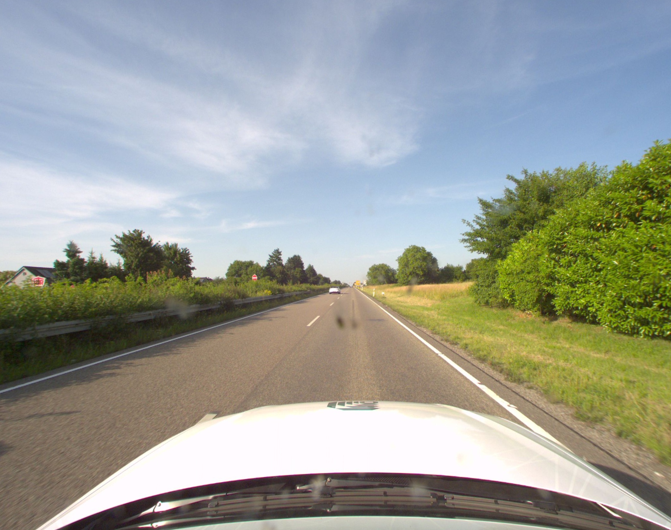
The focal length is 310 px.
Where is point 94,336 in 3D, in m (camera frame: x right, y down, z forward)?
(-6.05, 1.78, 8.00)

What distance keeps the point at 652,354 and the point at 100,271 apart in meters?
43.3

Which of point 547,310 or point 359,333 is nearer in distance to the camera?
point 359,333

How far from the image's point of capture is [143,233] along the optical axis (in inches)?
1550

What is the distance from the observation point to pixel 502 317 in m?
12.7

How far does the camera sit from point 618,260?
6904 mm

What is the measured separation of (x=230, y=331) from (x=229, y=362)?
471 cm

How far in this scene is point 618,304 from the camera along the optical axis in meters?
7.35

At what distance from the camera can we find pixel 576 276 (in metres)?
8.85

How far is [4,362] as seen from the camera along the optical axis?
5697mm

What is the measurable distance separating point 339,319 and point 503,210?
422 inches

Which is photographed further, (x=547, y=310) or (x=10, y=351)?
(x=547, y=310)

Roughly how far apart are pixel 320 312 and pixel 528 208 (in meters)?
12.2

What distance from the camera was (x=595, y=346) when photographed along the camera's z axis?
277 inches

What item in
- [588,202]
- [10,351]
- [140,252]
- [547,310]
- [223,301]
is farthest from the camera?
[140,252]

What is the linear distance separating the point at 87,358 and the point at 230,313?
28.5 feet

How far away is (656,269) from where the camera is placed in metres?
6.25

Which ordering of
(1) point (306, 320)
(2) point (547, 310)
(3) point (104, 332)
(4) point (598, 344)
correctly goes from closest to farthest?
(4) point (598, 344), (3) point (104, 332), (2) point (547, 310), (1) point (306, 320)

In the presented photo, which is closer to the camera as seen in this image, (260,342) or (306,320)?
(260,342)

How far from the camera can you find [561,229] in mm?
9416

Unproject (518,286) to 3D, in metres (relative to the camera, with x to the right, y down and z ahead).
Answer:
(6.64, 0.77, 10.98)

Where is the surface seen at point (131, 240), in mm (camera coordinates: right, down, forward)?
(-24342, -2735, 38615)

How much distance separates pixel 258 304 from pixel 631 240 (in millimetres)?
19553
